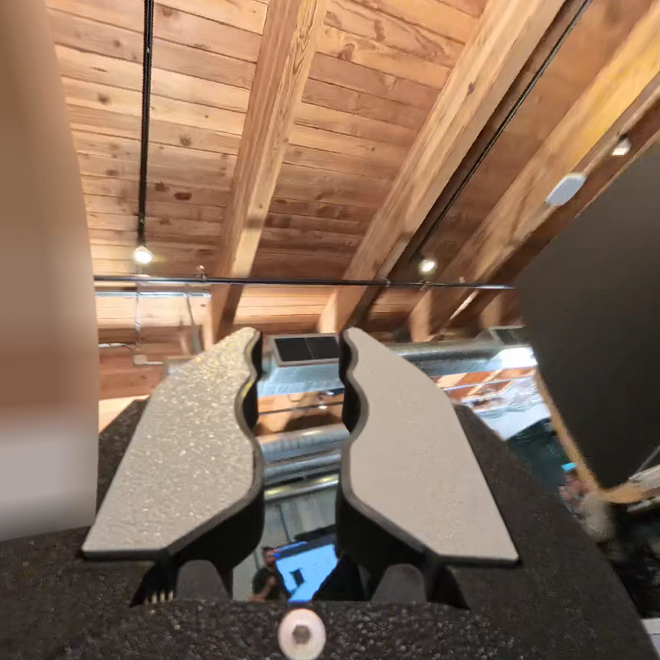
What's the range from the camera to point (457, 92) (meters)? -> 2.694 meters.
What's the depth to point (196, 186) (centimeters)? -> 264.1 centimeters.
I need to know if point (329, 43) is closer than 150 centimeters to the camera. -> No.
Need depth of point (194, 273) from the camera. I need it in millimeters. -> 3211 millimeters.
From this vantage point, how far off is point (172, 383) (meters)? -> 0.095 meters.
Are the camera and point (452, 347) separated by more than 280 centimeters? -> Yes.
